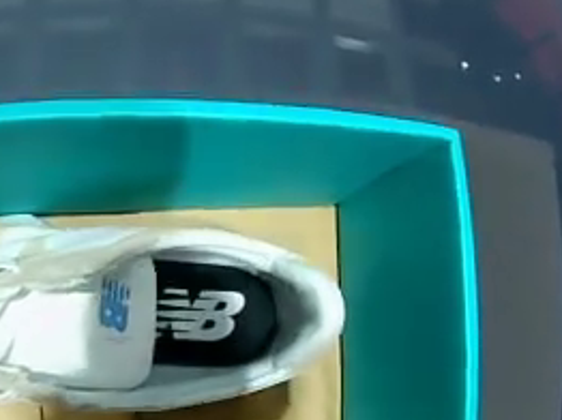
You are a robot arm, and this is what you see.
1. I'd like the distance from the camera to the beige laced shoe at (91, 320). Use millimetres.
178 millimetres
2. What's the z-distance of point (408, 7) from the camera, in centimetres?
41.5 centimetres
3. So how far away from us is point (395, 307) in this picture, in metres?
0.251 metres
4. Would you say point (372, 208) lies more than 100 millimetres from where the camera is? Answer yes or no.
yes
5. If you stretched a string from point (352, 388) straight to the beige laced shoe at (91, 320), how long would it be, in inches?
7.4 inches
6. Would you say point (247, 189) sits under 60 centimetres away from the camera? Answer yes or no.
yes
